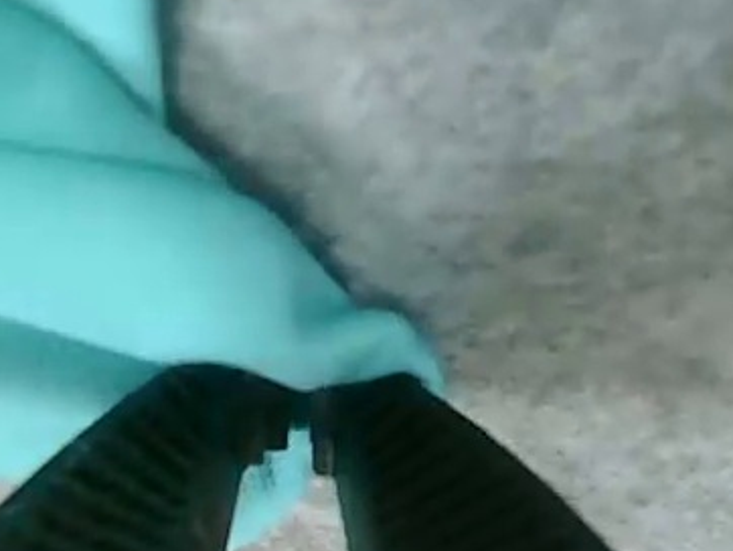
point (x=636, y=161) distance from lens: 81 millimetres
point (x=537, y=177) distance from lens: 85 millimetres
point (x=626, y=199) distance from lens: 85 millimetres
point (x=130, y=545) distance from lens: 91 millimetres
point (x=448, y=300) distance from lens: 102 millimetres
